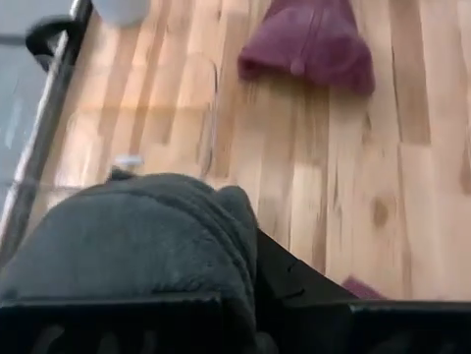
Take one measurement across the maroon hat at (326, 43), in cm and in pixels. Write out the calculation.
Real size ≈ 14.2 cm
Edge pixels: (254, 34), (368, 49)
Size in pixels = √((368 - 254)² + (49 - 34)²) = 115 px
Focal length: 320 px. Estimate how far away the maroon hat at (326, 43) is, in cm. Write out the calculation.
Distance = focal length · real size / size in pixels = 320 · 14.2 / 115 = 39.5 cm
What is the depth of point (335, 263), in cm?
38.9
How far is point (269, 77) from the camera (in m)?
0.485
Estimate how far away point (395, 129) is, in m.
0.436
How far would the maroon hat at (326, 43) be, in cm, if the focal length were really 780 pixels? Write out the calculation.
Distance = focal length · real size / size in pixels = 780 · 14.2 / 115 = 96.3 cm
